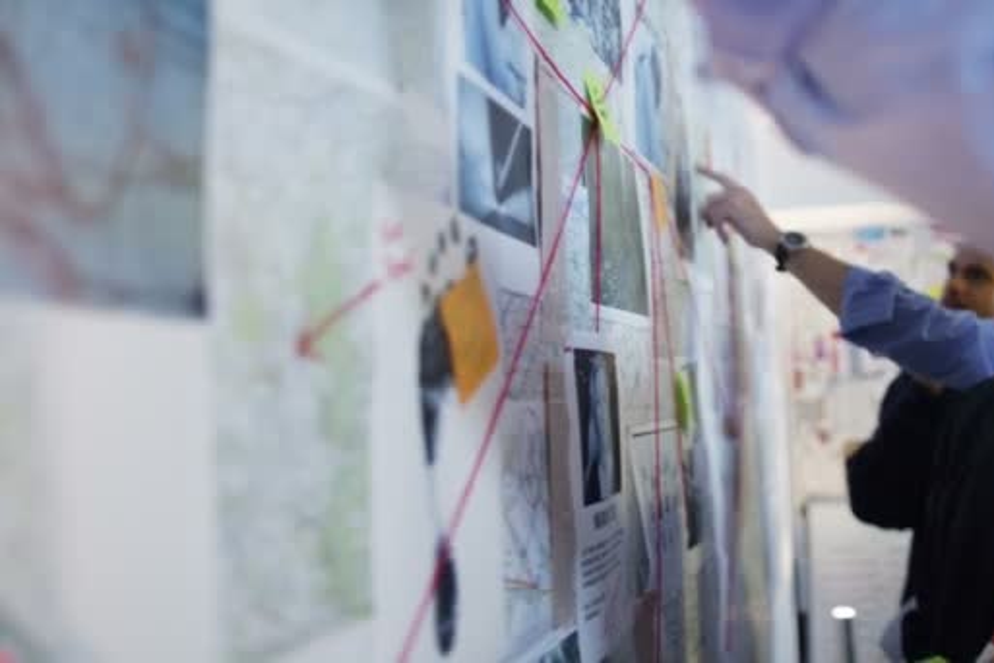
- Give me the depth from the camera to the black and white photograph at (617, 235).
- That's 43.3 inches.
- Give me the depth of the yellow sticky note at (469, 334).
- That's 31.2 inches.
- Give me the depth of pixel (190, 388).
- That's 24.1 inches.
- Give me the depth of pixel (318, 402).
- That's 26.6 inches.
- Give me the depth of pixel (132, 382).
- That's 23.2 inches.
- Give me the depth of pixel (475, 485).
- That's 31.3 inches.
